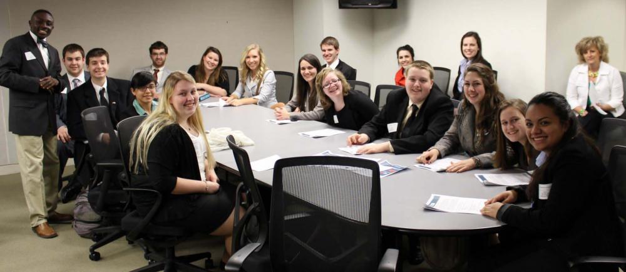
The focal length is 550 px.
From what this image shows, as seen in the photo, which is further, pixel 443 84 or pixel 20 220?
pixel 443 84

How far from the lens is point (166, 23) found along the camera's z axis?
7137 millimetres

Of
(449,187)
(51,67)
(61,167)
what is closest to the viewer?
(449,187)

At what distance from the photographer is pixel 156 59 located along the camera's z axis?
21.0ft

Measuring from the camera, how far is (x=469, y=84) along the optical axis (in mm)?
3143

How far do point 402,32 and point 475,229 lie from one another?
5.62 m

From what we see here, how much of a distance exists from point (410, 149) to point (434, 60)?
12.7 ft

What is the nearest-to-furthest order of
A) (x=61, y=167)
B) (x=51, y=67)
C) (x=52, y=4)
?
(x=51, y=67) < (x=61, y=167) < (x=52, y=4)

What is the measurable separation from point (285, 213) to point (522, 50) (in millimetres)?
4497

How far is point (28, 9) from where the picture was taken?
242 inches

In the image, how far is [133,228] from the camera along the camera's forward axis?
2.99 metres

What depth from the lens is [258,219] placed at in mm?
2652

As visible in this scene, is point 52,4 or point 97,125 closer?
point 97,125

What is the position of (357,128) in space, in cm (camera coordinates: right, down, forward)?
(35, -6, 432)

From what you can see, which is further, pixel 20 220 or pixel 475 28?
pixel 475 28

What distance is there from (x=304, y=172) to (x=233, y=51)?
19.0 ft

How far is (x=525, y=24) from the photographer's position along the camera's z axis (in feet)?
19.0

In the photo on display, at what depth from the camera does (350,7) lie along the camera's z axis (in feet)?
24.0

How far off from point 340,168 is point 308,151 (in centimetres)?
149

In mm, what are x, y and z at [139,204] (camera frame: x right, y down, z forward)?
(-945, 373, 2988)

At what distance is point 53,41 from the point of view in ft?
20.8

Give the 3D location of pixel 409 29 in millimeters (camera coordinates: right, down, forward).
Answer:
(1293, -1426, 7344)

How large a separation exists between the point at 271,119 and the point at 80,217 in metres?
1.78
